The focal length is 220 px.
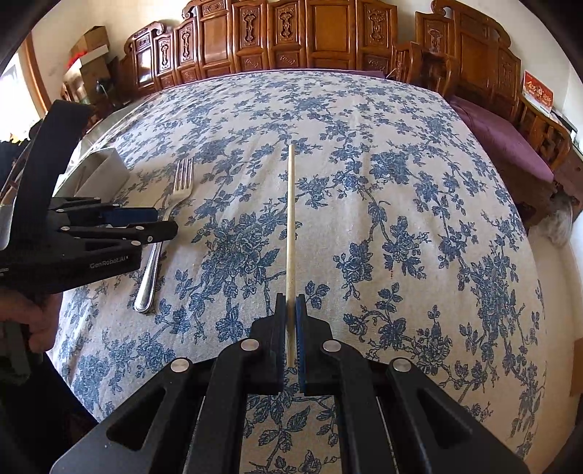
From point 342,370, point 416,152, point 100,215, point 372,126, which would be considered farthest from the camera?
point 372,126

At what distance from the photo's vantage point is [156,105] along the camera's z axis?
501 millimetres

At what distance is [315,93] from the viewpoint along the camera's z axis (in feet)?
1.230

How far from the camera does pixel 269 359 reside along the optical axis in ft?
0.229

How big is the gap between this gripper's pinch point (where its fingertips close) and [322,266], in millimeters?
47

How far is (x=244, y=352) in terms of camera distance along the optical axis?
0.227 feet

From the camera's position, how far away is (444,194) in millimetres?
197

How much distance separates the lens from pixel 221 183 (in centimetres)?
22.9

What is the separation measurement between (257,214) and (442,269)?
0.547 feet

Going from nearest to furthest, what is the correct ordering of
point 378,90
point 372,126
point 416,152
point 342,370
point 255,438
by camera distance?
point 342,370
point 255,438
point 416,152
point 372,126
point 378,90

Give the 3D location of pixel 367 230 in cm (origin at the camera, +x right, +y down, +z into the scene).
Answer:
(6.4, -1.3, 17.9)

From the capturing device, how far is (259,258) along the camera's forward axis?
17.3 cm

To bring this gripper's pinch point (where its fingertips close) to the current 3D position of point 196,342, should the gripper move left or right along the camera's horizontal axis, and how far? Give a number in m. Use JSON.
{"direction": "left", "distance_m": 0.067}

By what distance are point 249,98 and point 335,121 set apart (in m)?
0.210

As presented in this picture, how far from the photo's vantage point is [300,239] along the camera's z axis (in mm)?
180

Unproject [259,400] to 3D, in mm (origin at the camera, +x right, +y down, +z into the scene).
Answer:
(-19, 96, 115)

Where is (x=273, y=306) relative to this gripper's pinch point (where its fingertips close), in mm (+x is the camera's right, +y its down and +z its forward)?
(-12, 5, 22)

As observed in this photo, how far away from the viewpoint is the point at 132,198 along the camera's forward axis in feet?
0.783

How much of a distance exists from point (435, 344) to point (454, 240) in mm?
98

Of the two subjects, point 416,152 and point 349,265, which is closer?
point 349,265

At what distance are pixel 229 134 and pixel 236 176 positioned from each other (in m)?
0.113

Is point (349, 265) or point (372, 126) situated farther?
point (372, 126)

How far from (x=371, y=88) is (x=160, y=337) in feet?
1.898

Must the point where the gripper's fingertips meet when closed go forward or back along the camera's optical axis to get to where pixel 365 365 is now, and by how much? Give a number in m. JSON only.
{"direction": "back", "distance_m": 0.067}

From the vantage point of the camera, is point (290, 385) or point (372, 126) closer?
point (290, 385)

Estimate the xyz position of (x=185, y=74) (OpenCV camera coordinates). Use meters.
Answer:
(-0.725, -1.187, 1.082)

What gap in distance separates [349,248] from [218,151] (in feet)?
0.709
